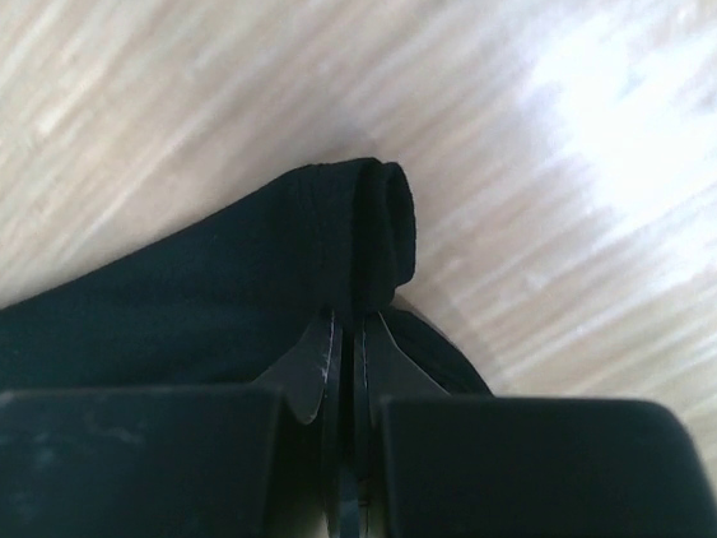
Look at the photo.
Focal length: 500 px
- I'm wondering how far pixel (x=68, y=329) is from pixel (x=594, y=400). [inches]
- 7.8 inches.
- Would you say pixel (x=296, y=332) sits under 20 inches away from the camera? True or false?
- True.
- What is the direct line distance between pixel (x=243, y=287) and pixel (x=296, y=332)? [inches]
- 0.9 inches.
- What depth does the camera see pixel (x=594, y=400) at? [inches]
- 1.3 inches.
- How far is pixel (x=243, y=287) from me, looking through this camera? [inches]
- 6.7 inches.
- Depth estimate for pixel (x=68, y=329), please. [inches]
- 7.4 inches.
- Given 3 inches, is pixel (x=385, y=103) nearer the camera than that? True or false?
- False.
- Could you estimate how far pixel (x=302, y=96) is from the camera? [inches]
- 5.9 inches.
